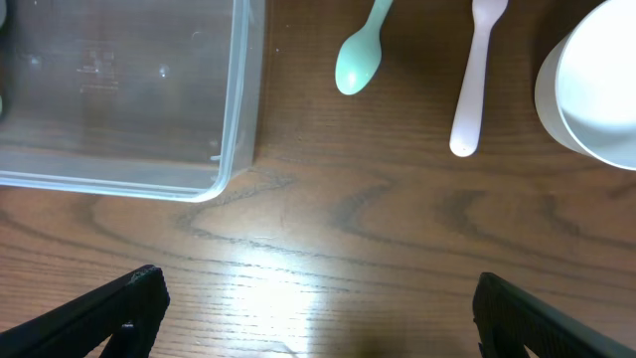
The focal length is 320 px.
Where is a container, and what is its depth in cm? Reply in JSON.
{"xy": [131, 73], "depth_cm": 28.0}
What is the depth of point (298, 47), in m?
0.268
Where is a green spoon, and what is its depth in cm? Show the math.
Pixel: (361, 51)
Edge pixels: (345, 39), (380, 51)
Span in the image = sqrt((380 - 345)^2 + (51 - 39)^2) = 37 px
Actual span ≈ 2.9 cm
Depth = focal length * actual span / span in the image = 320 * 2.9 / 37 = 25.1 cm
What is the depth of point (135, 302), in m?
0.082
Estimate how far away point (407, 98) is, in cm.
26.6
